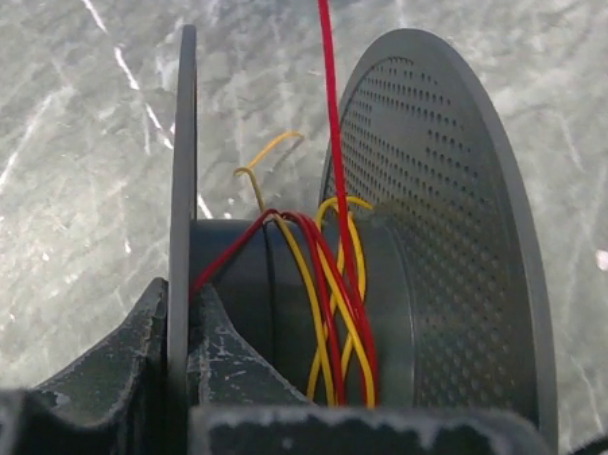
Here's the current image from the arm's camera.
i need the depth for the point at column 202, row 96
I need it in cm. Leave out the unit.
33.5
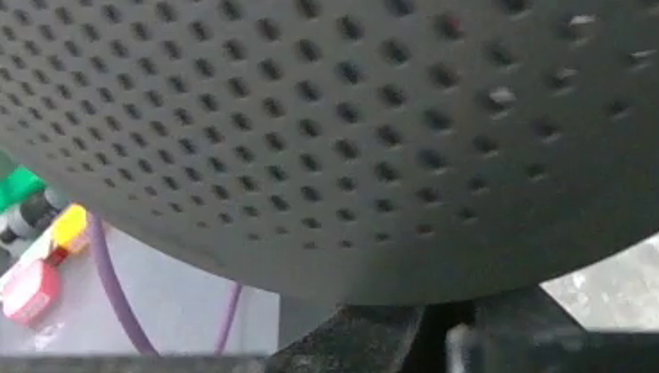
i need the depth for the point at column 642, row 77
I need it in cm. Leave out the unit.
6.5
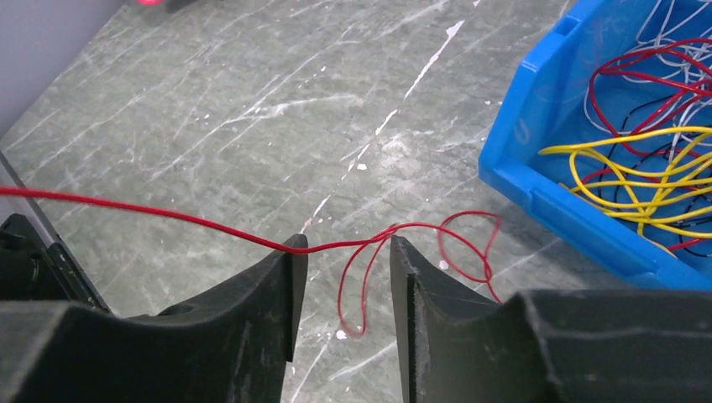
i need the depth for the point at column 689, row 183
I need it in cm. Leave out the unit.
22.3
